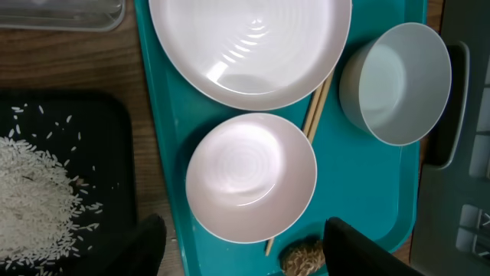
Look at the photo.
if the hand moves 11 centimeters straight ahead, does it still fall short of the wide white plate located at [253, 49] yes
In the wrist view, how should the gripper be shifted to sit in line with the wide white plate located at [253, 49]? Round it. Reply in plain English. Move the gripper 1 centimeter to the right and 4 centimeters up.
Which way must you shift to be aligned with the teal tray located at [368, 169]: left or right? Reply in plain English. The answer is right.
How far forward of the tool tip is the bowl located at [250, 179], along the tool axis? Round it. Reply in plain English. 14 centimeters forward.
The teal tray: how far in front of the fingers, along the direction the hand points? Round it. Reply in plain English. Still 19 centimeters.
